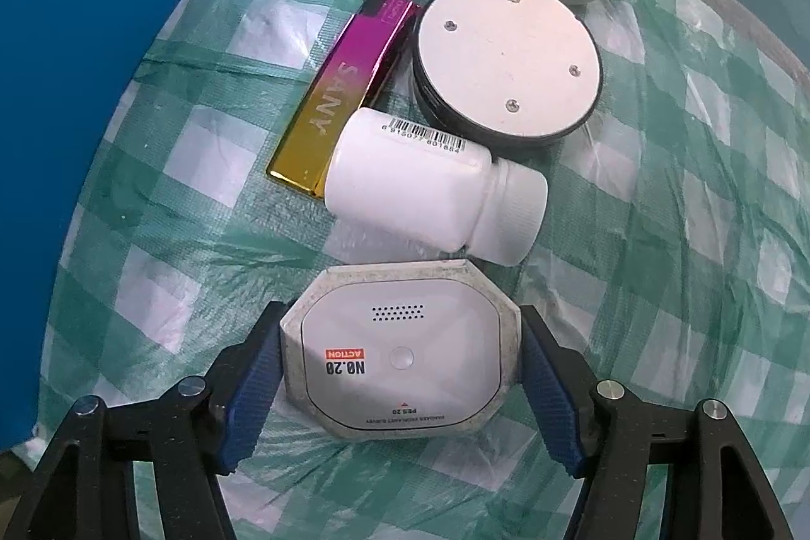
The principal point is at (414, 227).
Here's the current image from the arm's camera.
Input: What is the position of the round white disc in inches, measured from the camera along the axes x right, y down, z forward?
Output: (1.2, -1.7, 4.1)
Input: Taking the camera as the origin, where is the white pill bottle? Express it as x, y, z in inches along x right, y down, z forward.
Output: (0.2, -0.2, 3.9)
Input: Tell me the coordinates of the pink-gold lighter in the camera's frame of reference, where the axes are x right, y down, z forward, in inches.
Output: (-0.7, -1.6, 4.7)
